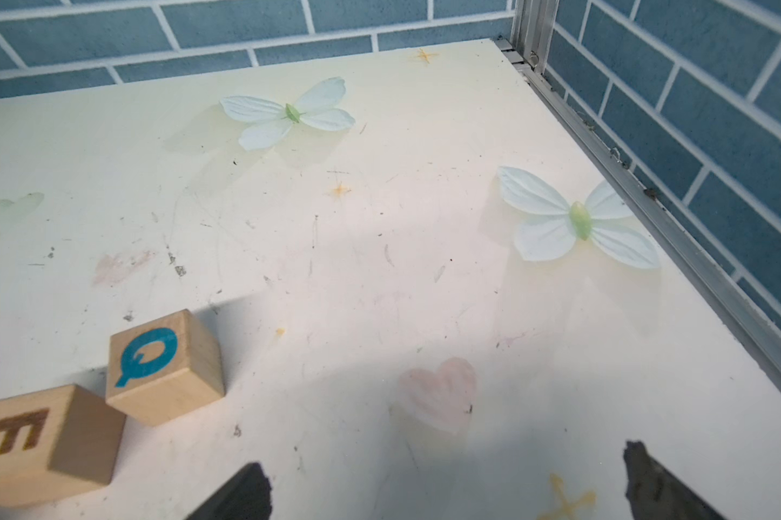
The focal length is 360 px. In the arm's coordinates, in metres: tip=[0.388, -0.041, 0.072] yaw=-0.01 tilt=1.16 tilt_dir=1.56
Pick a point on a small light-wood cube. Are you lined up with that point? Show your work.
Small light-wood cube: pixel (42, 446)
Where the gripper would land if it went straight down: (438, 511)
Gap right in the picture ≈ -0.136 m
Gap up in the picture ≈ 0.012 m
Picture right, in the arm's axes = (cos(yaw), sin(yaw)) = (cos(-0.01), sin(-0.01)) = (1.000, -0.010)
Picture up, in the arm's axes = (-sin(yaw), cos(yaw)) = (0.010, 1.000)
Move = gap right * picture right + gap up * picture up = -0.136 * (1.000, -0.010) + 0.012 * (0.010, 1.000) = (-0.136, 0.013) m
Goal = tip + move = (0.388, -0.041) + (-0.136, 0.013) = (0.252, -0.028) m
Length of the move = sqrt((-0.136)^2 + 0.013^2) = 0.137 m
Lined up (within 0.02 m)? 0.137 >= 0.02, so no
